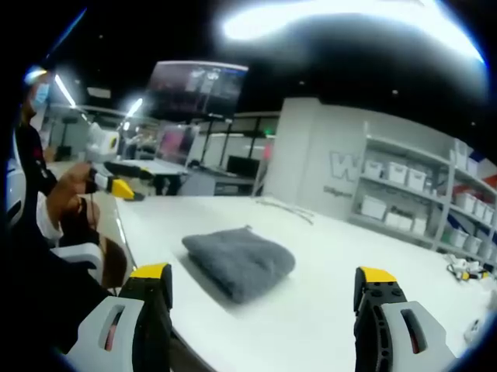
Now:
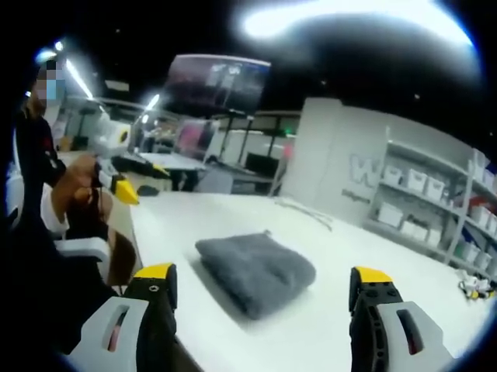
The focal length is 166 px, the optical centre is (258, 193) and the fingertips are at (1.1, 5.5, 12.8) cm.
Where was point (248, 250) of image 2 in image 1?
[230, 243]
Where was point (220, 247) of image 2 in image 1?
[204, 242]
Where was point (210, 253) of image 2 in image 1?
[196, 247]
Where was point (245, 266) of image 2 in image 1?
[228, 256]
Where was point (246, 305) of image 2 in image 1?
[230, 290]
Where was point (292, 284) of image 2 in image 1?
[272, 271]
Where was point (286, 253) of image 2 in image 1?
[266, 244]
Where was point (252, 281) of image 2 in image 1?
[234, 269]
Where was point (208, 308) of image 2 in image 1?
[196, 296]
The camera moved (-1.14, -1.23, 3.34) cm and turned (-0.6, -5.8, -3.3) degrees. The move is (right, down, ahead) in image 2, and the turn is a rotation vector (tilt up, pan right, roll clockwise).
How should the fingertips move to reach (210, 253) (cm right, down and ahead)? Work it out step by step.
Same point in image 1: (196, 247)
Lens distortion: small
With the camera's turn undone = (196, 247) rotated by (0.6, 5.8, 3.3) degrees = (212, 240)
Shift in y = 240 - 253 = -13 px
Pixels from centre = 240 - 193 = 47 px
Depth = (focal length × move down - pixels from centre × move ahead) / shift = (166 × (-1.23) - 47 × 3.34) / (-13) = (-204.18 - 156.98) / (-13) = -361.16 / (-13) = 27.8 cm
Right of the camera ≈ -8.7 cm
Down from the camera ≈ 10.9 cm
Offset = (right, down, depth) - fingertips = (-8.7, 10.9, 27.8) - (1.1, 5.5, 12.8) = (-9.8, 5.4, 15.0) cm
If I closed now, would that point be between the fingertips? no
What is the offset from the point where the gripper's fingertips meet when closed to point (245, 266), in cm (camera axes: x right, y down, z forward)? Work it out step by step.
Same point in image 1: (228, 256)
Lens distortion: too large to triangulate
Estimated depth ≈ 25.8 cm
Right of the camera ≈ -2.2 cm
Down from the camera ≈ 12.3 cm
Offset = (right, down, depth) - fingertips = (-2.2, 12.3, 25.8) - (1.1, 5.5, 12.8) = (-3.3, 6.8, 13.0) cm
If I closed now, would that point be between the fingertips? no
